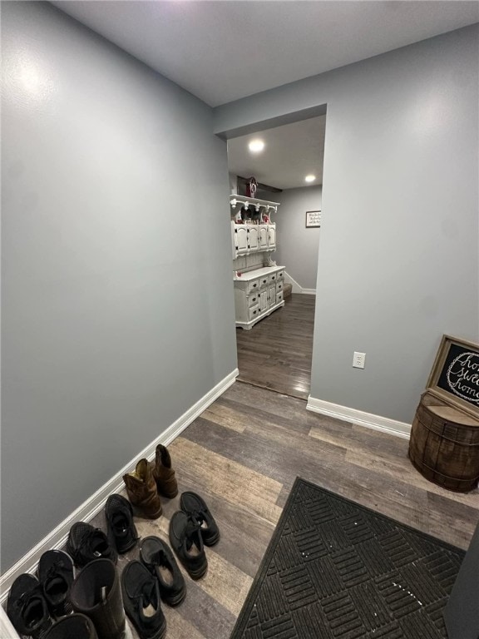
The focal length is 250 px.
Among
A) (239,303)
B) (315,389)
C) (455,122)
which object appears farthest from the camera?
(239,303)

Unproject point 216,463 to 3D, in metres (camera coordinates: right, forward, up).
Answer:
(-0.15, 1.64, -0.94)

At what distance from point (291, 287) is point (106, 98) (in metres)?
5.23

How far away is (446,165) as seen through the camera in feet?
4.41

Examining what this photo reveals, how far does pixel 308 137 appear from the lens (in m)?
2.57

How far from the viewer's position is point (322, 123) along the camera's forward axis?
224 cm

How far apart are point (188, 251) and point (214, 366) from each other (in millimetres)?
1020

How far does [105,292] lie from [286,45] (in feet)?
5.04

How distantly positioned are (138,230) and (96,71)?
687mm

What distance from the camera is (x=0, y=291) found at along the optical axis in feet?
3.05

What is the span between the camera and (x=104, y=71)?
117 centimetres

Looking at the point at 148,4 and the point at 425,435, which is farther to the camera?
the point at 425,435

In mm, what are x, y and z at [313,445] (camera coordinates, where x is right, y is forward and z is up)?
(521, 1763, -882)

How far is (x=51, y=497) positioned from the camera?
3.79ft

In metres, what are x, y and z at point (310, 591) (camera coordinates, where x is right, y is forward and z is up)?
(0.29, 1.04, -1.12)

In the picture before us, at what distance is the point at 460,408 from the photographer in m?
1.40

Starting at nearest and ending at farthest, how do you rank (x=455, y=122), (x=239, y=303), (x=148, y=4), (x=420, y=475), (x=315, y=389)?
1. (x=148, y=4)
2. (x=455, y=122)
3. (x=420, y=475)
4. (x=315, y=389)
5. (x=239, y=303)

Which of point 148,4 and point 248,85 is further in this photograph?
point 248,85

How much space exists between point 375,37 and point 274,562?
2.52m

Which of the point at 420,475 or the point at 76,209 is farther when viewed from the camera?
the point at 420,475

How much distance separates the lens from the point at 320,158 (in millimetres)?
3316

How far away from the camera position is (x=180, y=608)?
1.00 meters

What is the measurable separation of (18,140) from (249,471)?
6.38ft
